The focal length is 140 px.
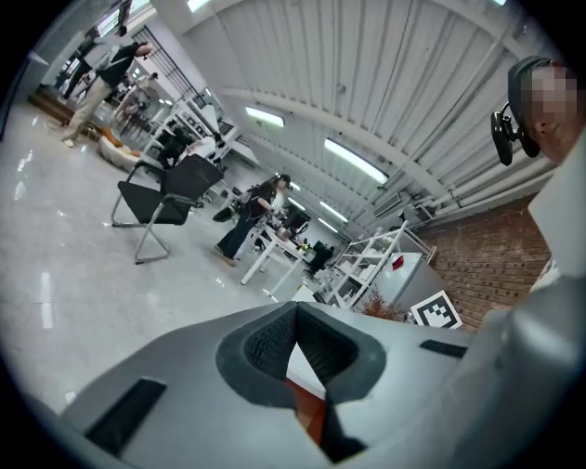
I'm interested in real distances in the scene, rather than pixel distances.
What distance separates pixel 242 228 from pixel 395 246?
6.774 ft

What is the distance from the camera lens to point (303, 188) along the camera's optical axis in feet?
16.754

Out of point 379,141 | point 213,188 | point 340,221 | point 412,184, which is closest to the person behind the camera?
point 379,141

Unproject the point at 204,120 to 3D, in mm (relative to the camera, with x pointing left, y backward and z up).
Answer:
(2312, -2697, 2973)

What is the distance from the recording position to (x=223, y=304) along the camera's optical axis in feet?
3.925

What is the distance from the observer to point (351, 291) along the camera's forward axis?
6.898 feet

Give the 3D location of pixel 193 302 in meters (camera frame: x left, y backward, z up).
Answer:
(0.812, -0.950, -0.556)

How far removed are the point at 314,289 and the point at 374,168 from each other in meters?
2.443

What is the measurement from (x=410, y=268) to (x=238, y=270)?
6.997ft

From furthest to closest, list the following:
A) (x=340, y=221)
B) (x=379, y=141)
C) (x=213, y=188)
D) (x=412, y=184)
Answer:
(x=340, y=221) > (x=213, y=188) > (x=412, y=184) > (x=379, y=141)

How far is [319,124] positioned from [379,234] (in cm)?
248.1

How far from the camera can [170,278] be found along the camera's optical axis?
0.950 meters

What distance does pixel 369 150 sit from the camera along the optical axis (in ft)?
6.787

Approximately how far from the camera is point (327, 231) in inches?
210.09

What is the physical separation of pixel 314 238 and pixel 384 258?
153.64 inches

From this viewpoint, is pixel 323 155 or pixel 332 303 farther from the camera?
pixel 323 155

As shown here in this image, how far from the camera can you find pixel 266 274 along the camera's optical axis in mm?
2650

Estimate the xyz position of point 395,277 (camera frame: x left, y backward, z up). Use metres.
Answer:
(-1.008, -1.180, -0.427)

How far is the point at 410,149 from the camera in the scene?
1.492 m

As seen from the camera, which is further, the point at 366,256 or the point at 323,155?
the point at 323,155

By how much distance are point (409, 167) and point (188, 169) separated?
277.5cm

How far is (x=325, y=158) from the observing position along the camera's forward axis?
3.178 m

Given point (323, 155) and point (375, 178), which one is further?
point (323, 155)
